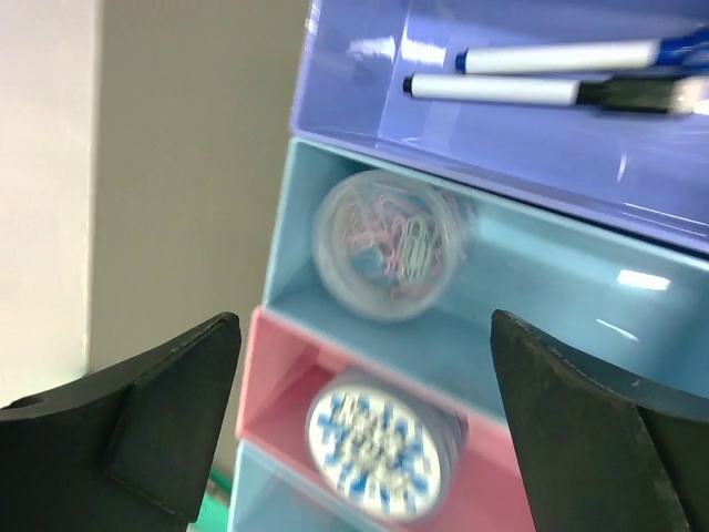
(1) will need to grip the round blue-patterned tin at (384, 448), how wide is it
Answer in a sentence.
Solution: It measures about 62 mm.
